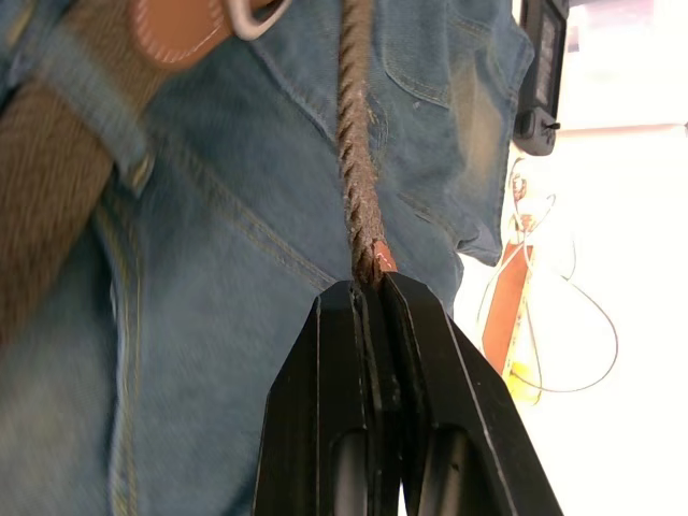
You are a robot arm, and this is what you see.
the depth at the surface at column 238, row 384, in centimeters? 19.0 centimeters.
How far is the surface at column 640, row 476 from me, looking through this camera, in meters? 0.460 meters.
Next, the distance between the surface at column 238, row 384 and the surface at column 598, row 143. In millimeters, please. 605 millimeters.
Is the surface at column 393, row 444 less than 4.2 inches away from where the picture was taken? Yes.
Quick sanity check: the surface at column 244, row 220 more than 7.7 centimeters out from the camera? Yes.
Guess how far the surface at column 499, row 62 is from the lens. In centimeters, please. 37.0 centimeters.
